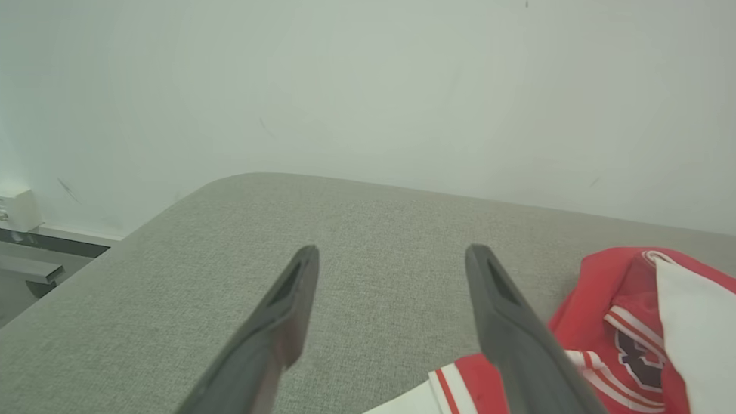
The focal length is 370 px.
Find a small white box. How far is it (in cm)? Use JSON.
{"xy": [10, 199], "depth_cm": 73.4}
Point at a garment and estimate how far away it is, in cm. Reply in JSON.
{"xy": [657, 315], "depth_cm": 23.9}
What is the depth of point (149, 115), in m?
0.653
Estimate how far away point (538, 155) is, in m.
0.603
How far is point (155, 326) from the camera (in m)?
0.253
